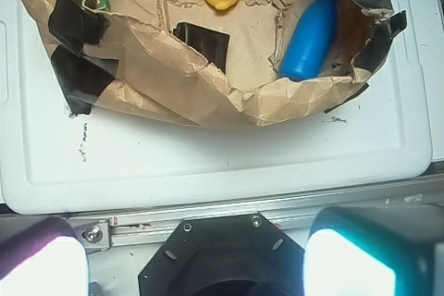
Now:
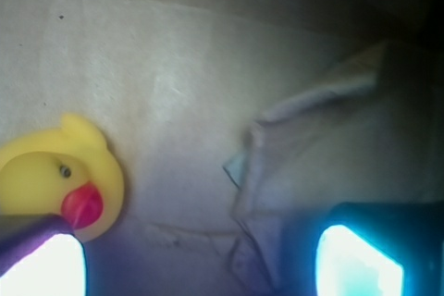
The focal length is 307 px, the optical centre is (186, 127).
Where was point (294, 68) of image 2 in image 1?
out of view
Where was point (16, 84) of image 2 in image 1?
out of view
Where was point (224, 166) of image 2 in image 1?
out of view
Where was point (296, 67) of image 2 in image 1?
out of view
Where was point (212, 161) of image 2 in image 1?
out of view
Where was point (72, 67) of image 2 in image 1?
out of view
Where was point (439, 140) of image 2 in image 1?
out of view
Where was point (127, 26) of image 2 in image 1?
out of view
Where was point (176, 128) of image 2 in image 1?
out of view
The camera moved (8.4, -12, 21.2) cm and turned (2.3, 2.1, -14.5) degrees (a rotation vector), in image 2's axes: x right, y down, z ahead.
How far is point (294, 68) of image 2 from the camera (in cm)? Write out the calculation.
Same point in image 1: out of view, so can't triangulate
Estimated depth ≈ 8.8 cm
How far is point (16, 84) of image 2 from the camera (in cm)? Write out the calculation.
Same point in image 1: out of view, so can't triangulate
Estimated depth ≈ 8.6 cm
